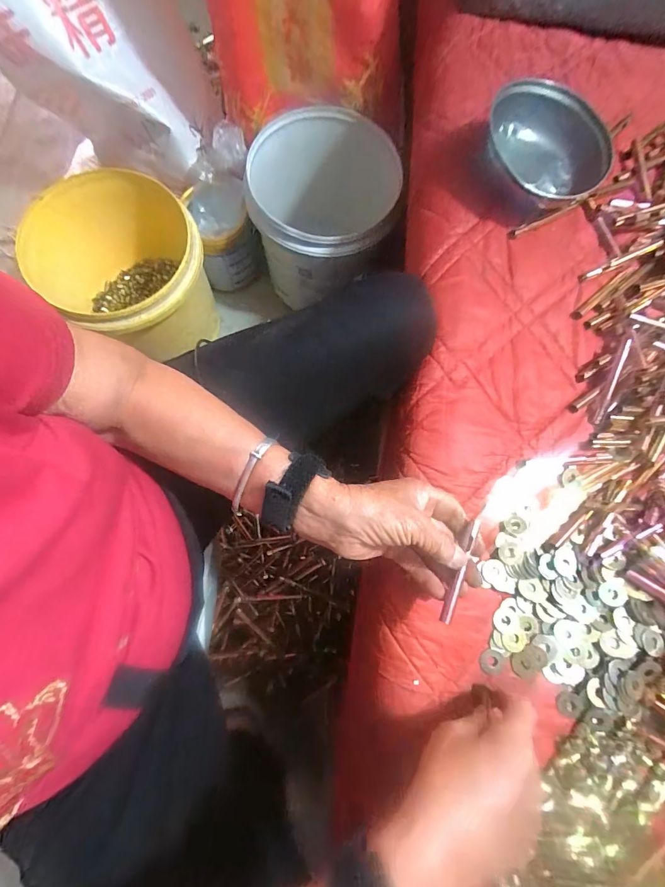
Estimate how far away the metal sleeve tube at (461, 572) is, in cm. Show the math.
Opposite edges: (477, 517), (443, 623)
Real size ≈ 9.2 cm
Size in the image = √((477 - 443)² + (623 - 517)²) = 111 px
Focal length ≈ 390 px
Depth = focal length · real size / size in the image = 390 · 9.2 / 111 = 32.3 cm
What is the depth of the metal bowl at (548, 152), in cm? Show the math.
Opposite edges: (529, 78), (529, 224)
Real size ≈ 15.7 cm
Size in the image = 224 - 78 = 146 px
Depth = focal length · real size / size in the image = 390 · 15.7 / 146 = 41.9 cm
